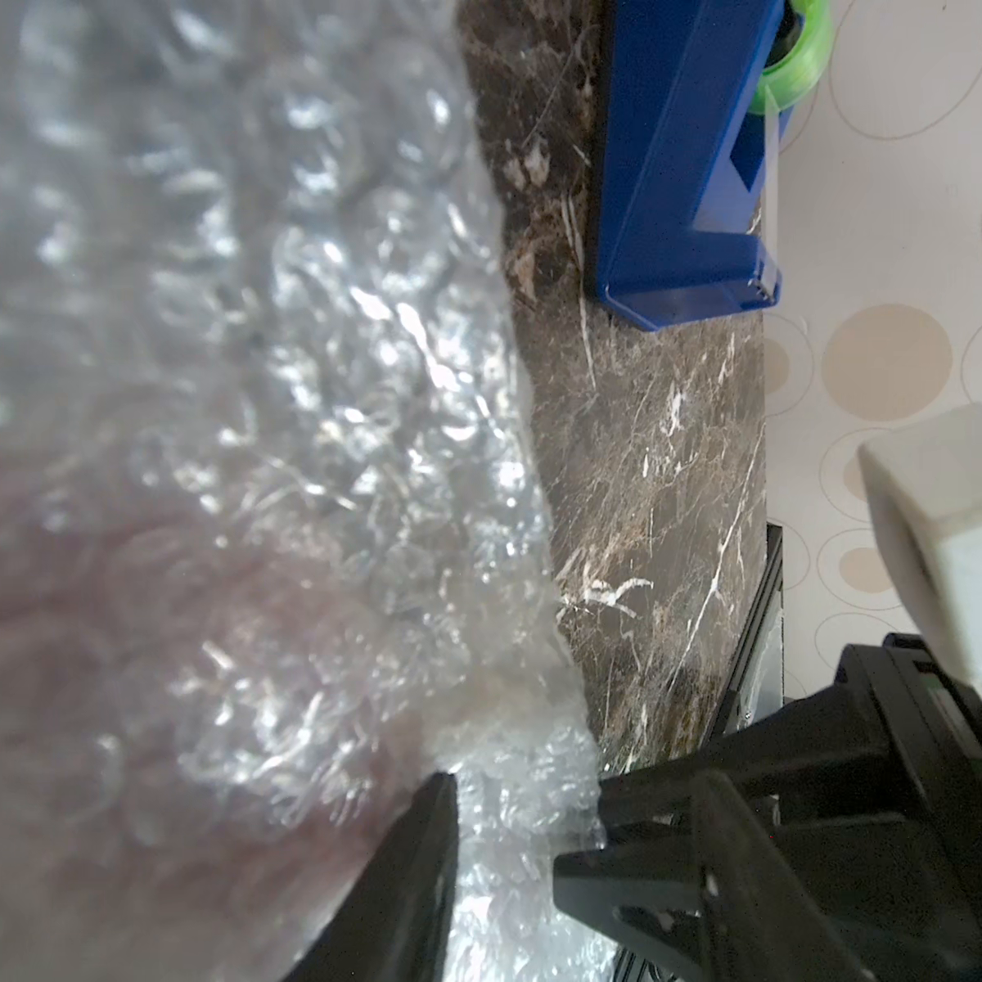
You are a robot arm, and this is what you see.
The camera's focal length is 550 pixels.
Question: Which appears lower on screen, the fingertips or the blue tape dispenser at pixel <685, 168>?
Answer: the fingertips

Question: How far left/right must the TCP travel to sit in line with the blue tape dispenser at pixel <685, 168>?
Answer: right 4.1 centimeters

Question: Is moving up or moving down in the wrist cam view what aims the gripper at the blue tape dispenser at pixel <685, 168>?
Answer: up

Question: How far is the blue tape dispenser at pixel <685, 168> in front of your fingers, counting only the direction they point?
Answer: 16.4 centimeters

